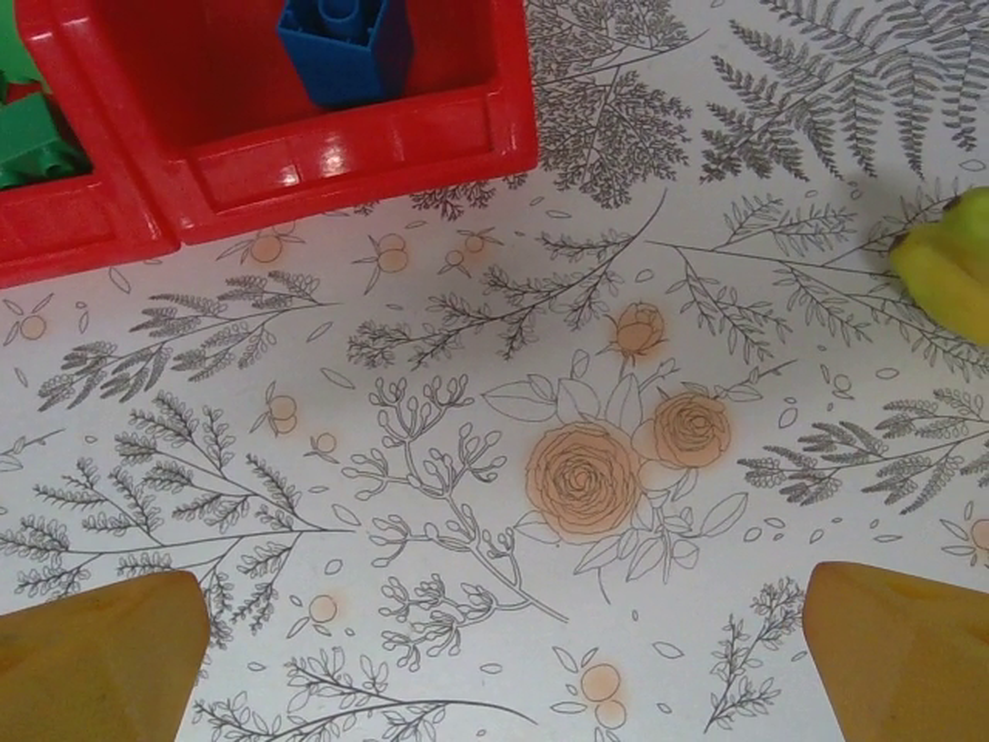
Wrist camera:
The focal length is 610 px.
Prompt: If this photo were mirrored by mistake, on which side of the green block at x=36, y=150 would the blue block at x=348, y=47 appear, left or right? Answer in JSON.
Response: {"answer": "left"}

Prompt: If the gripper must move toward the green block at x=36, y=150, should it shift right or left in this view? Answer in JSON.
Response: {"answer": "left"}

